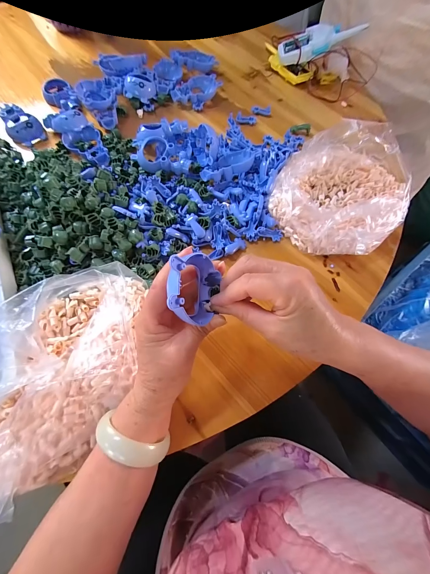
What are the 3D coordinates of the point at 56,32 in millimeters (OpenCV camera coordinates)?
(-405, -648, 624)

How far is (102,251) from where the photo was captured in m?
0.334

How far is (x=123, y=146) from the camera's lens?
1.433ft

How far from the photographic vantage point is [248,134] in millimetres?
474

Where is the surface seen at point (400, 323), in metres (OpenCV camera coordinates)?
(0.604, 0.118, 0.798)

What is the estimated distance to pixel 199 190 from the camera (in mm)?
391

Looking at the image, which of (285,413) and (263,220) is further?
(285,413)

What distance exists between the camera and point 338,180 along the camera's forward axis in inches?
16.51

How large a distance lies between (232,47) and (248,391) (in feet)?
2.635

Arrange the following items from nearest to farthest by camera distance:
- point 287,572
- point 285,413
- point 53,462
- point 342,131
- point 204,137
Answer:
point 287,572, point 53,462, point 342,131, point 204,137, point 285,413

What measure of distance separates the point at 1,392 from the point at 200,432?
194 mm

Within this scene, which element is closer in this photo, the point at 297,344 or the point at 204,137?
the point at 297,344

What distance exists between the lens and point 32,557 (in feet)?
0.634

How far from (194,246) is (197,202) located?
0.215ft

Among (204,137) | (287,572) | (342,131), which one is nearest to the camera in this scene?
(287,572)

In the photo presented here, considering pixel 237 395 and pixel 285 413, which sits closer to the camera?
pixel 237 395

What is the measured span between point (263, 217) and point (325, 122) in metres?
0.313

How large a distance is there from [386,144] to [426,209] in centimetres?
108.8

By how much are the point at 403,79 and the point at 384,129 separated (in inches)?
11.95

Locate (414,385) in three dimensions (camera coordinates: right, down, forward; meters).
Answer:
(0.176, 0.087, 0.216)

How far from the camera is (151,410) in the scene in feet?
0.714

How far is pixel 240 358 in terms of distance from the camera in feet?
1.010

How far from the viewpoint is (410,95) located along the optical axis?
547mm
